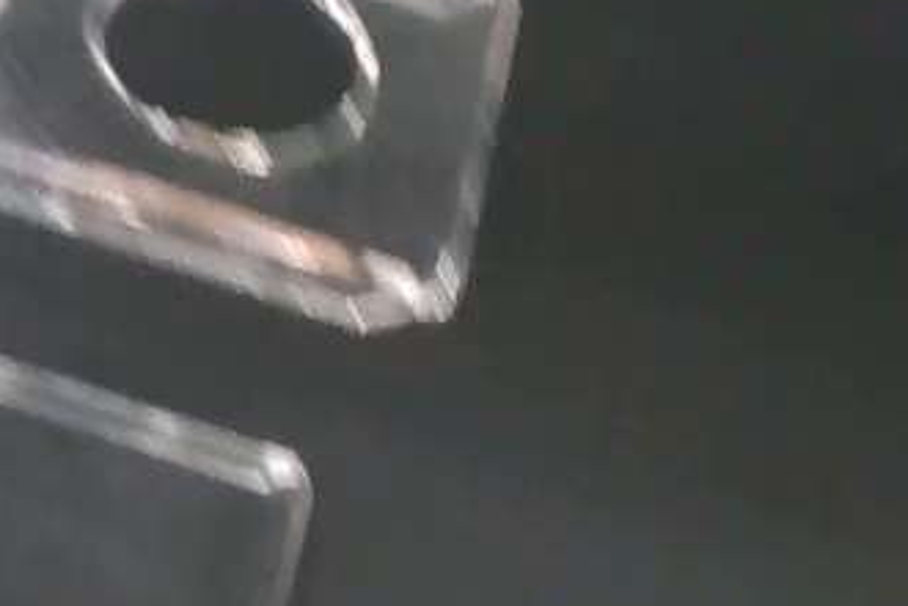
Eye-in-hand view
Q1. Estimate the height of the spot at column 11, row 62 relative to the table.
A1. 18.6 centimeters

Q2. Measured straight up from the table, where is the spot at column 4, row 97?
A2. 18.5 centimeters

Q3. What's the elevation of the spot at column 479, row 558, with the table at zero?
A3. 0.0 centimeters

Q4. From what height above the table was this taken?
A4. 37.8 centimeters

